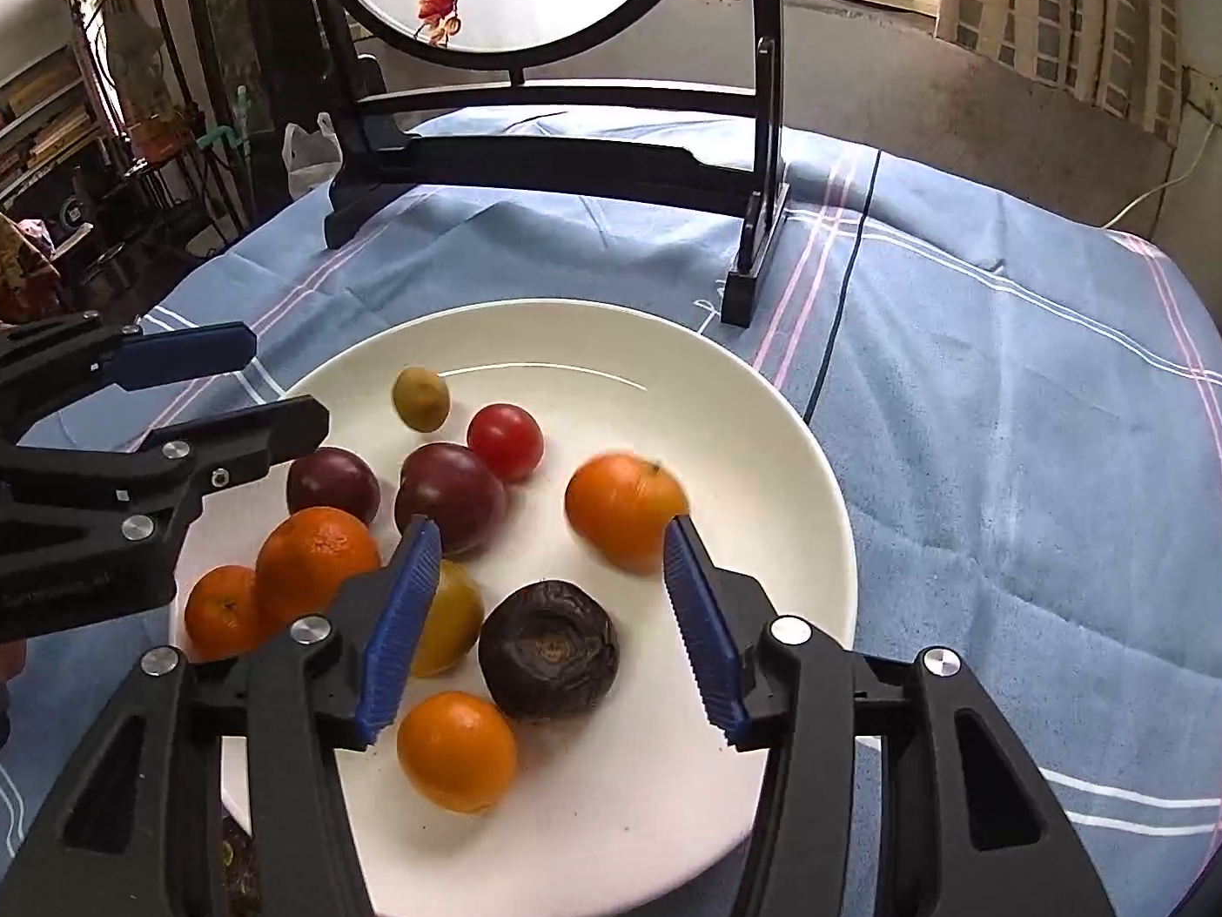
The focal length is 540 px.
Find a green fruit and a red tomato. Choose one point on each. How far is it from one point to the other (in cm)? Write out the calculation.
Green fruit: at (421, 399), depth ≈ 22.2 cm
Red tomato: at (503, 441), depth ≈ 20.4 cm
Difference in the image plane ≈ 4.0 cm
Depth difference = 22.2 - 20.4 = 1.8 cm
Total distance = √(difference in the image plane² + depth difference²) = √(4.0² + 1.8²) = 4.4 cm
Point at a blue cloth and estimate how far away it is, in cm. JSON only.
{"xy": [983, 407], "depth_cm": 20.9}
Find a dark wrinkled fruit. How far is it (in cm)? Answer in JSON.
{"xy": [547, 649], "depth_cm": 14.5}
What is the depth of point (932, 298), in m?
0.269
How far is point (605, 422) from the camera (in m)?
0.230
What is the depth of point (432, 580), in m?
0.115
